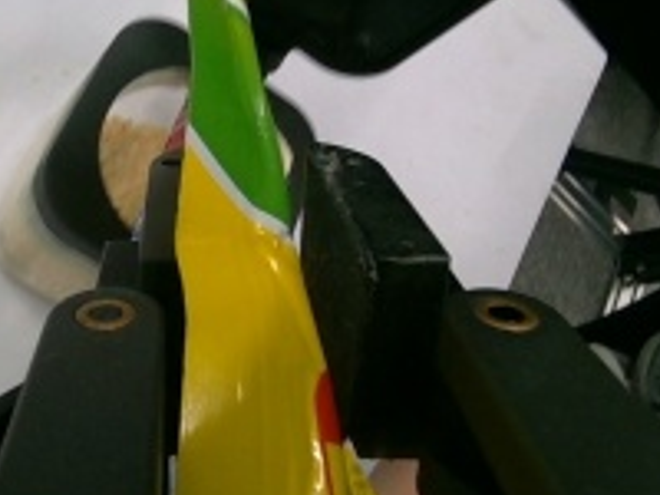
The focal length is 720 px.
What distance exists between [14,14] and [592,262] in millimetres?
1418

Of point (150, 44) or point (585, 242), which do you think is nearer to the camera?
point (150, 44)

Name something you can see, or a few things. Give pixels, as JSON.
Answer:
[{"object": "small round cup", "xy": [136, 146]}]

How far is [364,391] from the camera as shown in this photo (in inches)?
3.27

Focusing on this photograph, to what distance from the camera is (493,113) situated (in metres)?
0.405

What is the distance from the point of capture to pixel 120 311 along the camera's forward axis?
0.243 ft

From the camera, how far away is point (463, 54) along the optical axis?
15.81 inches

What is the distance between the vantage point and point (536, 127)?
424 millimetres

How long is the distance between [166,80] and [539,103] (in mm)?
281

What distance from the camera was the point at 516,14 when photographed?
1.425 feet

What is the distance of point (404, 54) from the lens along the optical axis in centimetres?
21.2

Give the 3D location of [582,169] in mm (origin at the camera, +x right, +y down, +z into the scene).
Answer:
(484, -157, 1522)

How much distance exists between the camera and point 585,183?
1557 millimetres

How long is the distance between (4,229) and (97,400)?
204 mm

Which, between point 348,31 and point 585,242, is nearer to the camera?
point 348,31

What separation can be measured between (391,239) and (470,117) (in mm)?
327

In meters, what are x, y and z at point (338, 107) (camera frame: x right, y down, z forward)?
(0.003, -0.067, 0.345)

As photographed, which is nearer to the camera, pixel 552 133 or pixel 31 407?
pixel 31 407
